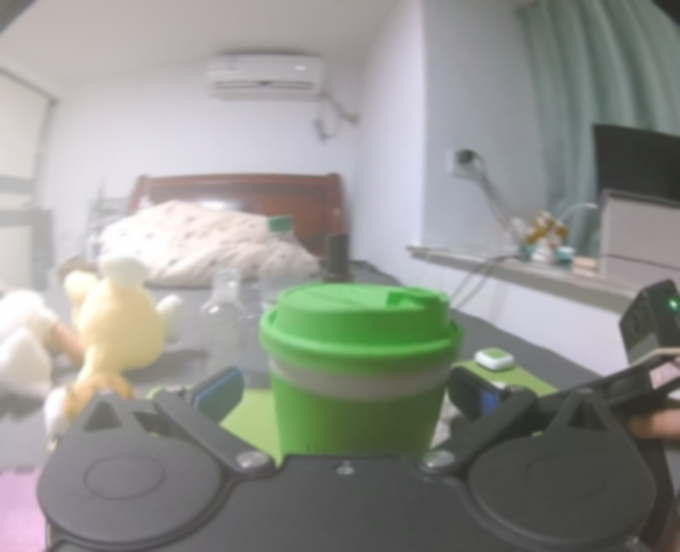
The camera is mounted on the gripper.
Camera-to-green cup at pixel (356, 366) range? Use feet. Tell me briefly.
0.3 feet.
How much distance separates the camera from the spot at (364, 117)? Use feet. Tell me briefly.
Estimated at 5.8 feet.
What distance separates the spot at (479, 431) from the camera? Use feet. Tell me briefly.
Somewhere near 0.2 feet.
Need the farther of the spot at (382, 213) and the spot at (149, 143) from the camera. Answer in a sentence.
It's the spot at (149, 143).
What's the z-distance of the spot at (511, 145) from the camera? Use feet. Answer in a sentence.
I'd say 3.4 feet.
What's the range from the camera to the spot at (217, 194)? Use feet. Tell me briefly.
About 6.2 feet.
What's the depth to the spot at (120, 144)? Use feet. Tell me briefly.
5.5 feet from the camera.
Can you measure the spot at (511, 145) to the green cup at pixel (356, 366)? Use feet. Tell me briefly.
About 4.3 feet.
